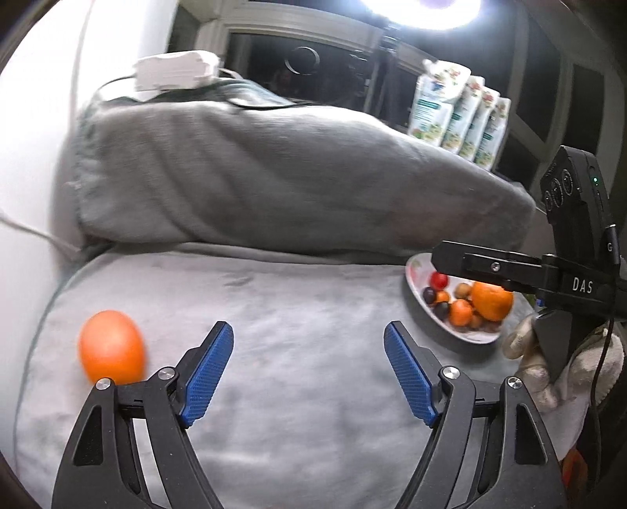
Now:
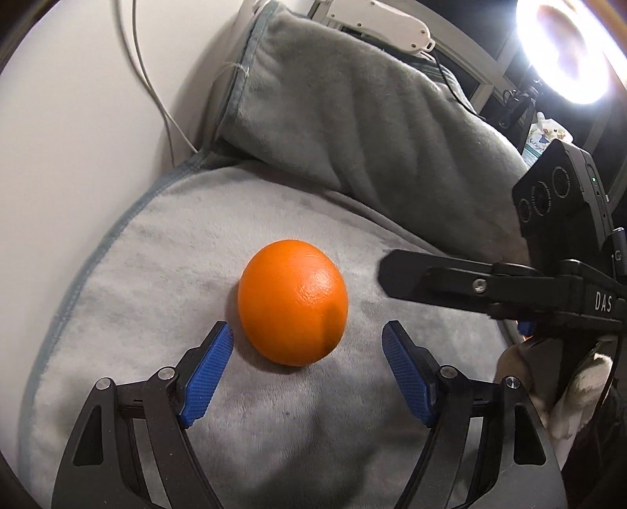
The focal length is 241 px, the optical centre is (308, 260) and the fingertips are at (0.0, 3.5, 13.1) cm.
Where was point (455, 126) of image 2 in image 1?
[248, 136]
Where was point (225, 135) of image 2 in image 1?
[88, 233]
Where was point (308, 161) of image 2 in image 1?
[151, 227]
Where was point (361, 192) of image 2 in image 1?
[205, 234]
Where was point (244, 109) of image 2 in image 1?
[85, 214]
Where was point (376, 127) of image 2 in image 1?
[183, 176]
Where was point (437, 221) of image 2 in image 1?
[288, 232]
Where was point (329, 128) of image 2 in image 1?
[155, 194]
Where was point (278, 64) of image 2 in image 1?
[100, 162]
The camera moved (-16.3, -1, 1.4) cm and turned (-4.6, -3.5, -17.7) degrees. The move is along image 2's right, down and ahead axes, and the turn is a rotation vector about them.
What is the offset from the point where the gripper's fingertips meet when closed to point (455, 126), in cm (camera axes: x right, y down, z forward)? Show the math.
Same point in image 1: (248, 136)
Lens distortion: too large to triangulate
Depth: about 19.7 cm
Right of the camera: about 16.0 cm
Down from the camera: about -14.6 cm
Offset = (right, down, depth) - fingertips = (16.0, -14.6, 19.7) - (0.0, 3.5, 13.1) = (16.0, -18.1, 6.6) cm
Is that point where the fingertips would close? no
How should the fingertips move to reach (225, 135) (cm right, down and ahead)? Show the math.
Same point in image 1: (88, 233)
Lens distortion: too large to triangulate
Depth: about 20.6 cm
Right of the camera: about -8.3 cm
Down from the camera: about -12.4 cm
Offset = (right, down, depth) - fingertips = (-8.3, -12.4, 20.6) - (0.0, 3.5, 13.1) = (-8.3, -15.9, 7.5) cm
Is that point where the fingertips would close? no
